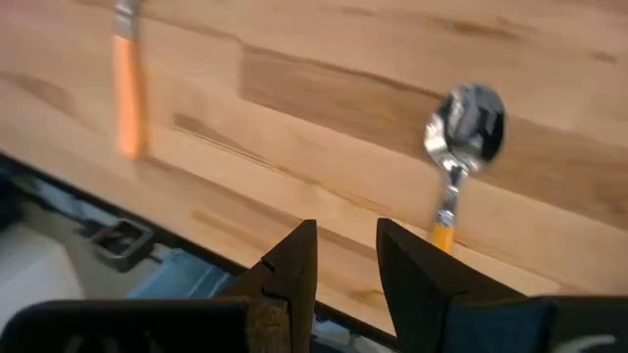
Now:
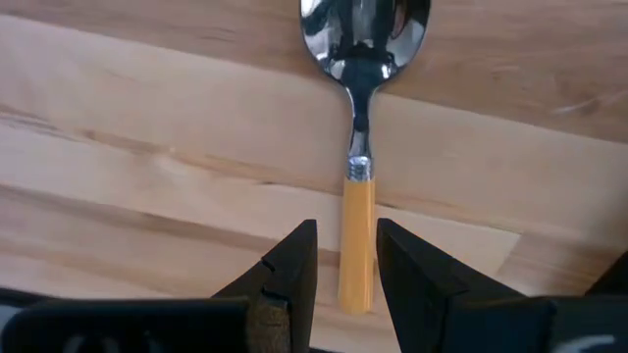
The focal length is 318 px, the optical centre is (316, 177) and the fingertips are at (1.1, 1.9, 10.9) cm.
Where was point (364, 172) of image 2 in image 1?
[447, 221]
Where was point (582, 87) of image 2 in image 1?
[609, 196]
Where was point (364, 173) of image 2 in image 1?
[448, 221]
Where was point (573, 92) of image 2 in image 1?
[603, 197]
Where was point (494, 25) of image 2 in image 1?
[549, 151]
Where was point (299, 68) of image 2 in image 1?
[418, 155]
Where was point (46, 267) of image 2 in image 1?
[230, 239]
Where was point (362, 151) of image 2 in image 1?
[448, 208]
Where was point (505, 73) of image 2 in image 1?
[554, 178]
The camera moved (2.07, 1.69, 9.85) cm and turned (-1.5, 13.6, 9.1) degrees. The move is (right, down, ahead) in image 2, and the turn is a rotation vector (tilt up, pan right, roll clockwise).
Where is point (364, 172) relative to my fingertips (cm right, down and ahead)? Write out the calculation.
Match in image 1: (447, 221)
Lens distortion: small
Corrected for the turn = (447, 221) rotated by (1.5, -13.6, -9.1) degrees = (369, 196)
Parallax in y = 196 - 172 = 24 px
Pixels from centre = 196 - 177 = 19 px
Depth = (focal length * move down - pixels from centre * move ahead) / parallax = (318 * 1.69 - 19 * 9.85) / 24 = (537.42 - 187.15) / 24 = 350.27 / 24 = 14.6 cm
Right of the camera = (x - centre x) * depth / focal length = (364 - 316) * 14.6 / 318 = 2.2 cm
Down from the camera = (y - centre y) * depth / focal length = (172 - 177) * 14.6 / 318 = -0.2 cm
From the fingertips = (right, down, depth) - fingertips = (2.2, -0.2, 14.6) - (1.1, 1.9, 10.9) = (1.1, -2.1, 3.7) cm
Between the fingers? no
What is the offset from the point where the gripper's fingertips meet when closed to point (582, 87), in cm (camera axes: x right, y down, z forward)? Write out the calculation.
Match in image 1: (609, 196)
Lens distortion: small
Corrected for the turn = (609, 196) rotated by (1.5, -13.6, -9.1) degrees = (492, 151)
Parallax in x = 492 - 582 = -90 px
Pixels from centre = 492 - 316 = 176 px
Depth = (focal length * move right - pixels from centre * move ahead) / parallax = (318 * 2.07 - 176 * 9.85) / (-90) = (658.26 - 1733.6) / (-90) = -1075.34 / (-90) = 11.9 cm
Right of the camera = (x - centre x) * depth / focal length = (582 - 316) * 11.9 / 318 = 10.0 cm
Down from the camera = (y - centre y) * depth / focal length = (87 - 177) * 11.9 / 318 = -3.4 cm
From the fingertips = (right, down, depth) - fingertips = (10.0, -3.4, 11.9) - (1.1, 1.9, 10.9) = (8.9, -5.3, 1.0) cm
Between the fingers? no
